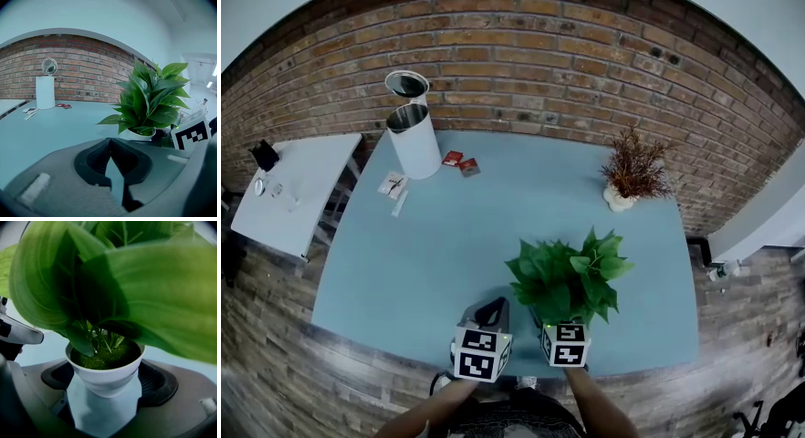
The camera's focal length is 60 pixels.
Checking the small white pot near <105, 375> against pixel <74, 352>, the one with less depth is the small white pot near <105, 375>.
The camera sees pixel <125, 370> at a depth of 0.064 metres.
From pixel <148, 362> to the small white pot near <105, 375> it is 0.069 metres.
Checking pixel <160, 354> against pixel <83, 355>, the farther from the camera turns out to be pixel <160, 354>.
